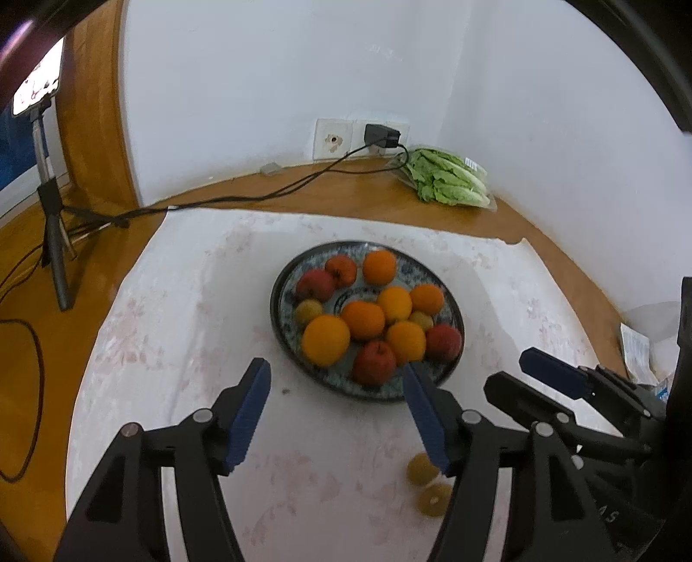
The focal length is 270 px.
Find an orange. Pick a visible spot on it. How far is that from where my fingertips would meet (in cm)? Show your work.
Where the fingertips would meet: at (334, 364), depth ≈ 13.1 cm
Orange: at (325, 340), depth ≈ 18.0 cm
Ahead = object depth − fingertip depth = 18.0 − 13.1 = 4.9 cm
Right of the fingertips ≈ -0.6 cm
Down from the fingertips ≈ -0.4 cm
Distance = √(ahead² + right² + down²) = √(4.9² + (-0.6)² + (-0.4)²) = 5.0 cm
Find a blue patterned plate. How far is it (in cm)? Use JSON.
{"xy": [411, 274], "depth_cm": 27.4}
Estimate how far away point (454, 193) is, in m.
0.437
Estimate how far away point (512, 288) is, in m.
0.303
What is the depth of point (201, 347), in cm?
19.3
